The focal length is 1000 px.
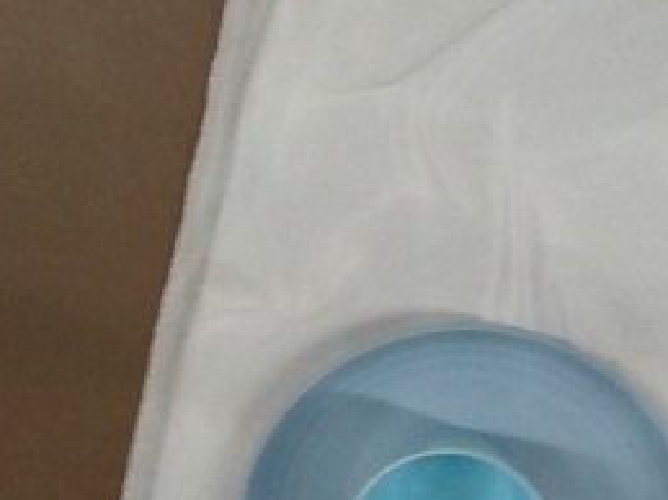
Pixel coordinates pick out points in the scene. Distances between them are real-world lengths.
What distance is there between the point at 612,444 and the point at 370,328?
115mm

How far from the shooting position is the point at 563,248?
1.366 feet

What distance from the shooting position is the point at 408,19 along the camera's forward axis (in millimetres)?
419

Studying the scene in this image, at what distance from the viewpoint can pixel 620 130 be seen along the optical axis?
411mm

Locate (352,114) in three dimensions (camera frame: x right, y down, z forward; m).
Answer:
(0.008, -0.054, 0.423)

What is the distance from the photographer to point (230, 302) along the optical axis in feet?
1.428

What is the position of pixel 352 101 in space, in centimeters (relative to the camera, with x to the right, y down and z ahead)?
(0.8, -5.9, 42.3)

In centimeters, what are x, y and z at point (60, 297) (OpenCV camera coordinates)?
(-11.9, 2.2, 44.8)

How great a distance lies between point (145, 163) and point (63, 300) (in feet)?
0.232

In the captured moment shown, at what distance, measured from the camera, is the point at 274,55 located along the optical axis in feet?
1.398

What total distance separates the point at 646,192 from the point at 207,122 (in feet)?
0.602

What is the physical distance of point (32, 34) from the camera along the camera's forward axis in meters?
0.440

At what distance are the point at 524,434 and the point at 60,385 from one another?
0.679 ft

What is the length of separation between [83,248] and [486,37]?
0.629 feet

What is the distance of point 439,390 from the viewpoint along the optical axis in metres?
0.421

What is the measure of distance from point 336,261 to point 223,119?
7.5cm

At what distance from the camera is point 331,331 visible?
1.413 ft

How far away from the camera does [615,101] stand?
41.1cm
